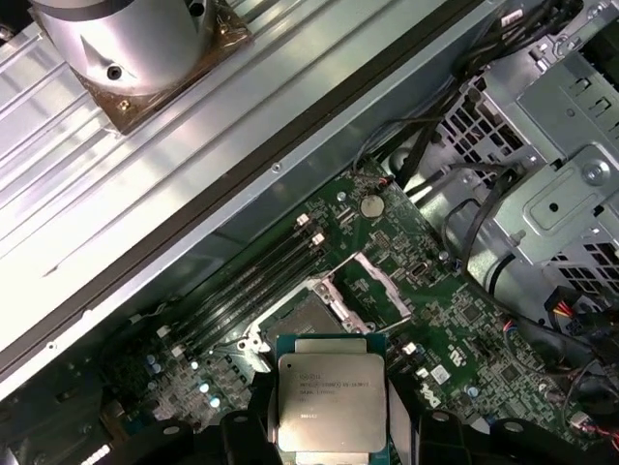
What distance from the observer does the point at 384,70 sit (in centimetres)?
18.8

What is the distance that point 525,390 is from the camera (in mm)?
315

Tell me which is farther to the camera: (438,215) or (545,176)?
(438,215)

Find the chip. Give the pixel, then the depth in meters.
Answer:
(328,397), 0.146 meters

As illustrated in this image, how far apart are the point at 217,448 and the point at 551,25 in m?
0.28

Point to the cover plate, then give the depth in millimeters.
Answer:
[384, 282], 324 millimeters

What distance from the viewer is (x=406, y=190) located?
1.148 feet

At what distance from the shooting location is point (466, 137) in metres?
0.31

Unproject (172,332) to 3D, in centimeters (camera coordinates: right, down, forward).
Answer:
(-11.4, 7.9, 31.6)

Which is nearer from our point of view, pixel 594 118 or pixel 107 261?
pixel 594 118

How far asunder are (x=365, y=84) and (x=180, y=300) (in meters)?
0.23

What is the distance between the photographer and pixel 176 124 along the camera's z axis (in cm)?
37.1

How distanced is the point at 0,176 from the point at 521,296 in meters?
0.50

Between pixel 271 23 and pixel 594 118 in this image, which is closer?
pixel 594 118

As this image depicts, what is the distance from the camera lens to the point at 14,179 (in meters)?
0.37

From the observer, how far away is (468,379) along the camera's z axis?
317 mm

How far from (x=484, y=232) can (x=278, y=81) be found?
24.0 cm

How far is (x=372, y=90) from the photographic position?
18.8cm

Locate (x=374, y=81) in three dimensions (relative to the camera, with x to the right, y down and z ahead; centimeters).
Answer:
(3.2, -7.7, 18.8)
